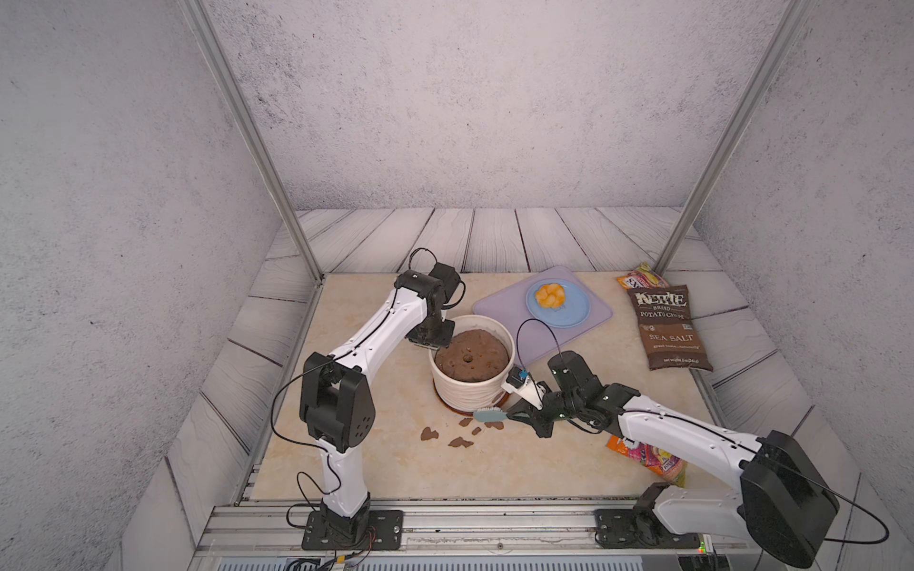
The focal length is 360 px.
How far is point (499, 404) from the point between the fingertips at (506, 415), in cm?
10.5
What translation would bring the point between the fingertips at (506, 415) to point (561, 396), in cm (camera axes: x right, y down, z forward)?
10.0, -6.5, -8.3
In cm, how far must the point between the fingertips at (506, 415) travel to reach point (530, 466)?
14.7
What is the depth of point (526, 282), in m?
1.205
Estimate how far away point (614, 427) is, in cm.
59.6
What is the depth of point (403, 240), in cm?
117.2
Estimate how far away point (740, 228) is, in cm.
89.7
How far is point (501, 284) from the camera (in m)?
1.215
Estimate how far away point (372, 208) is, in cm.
108.1
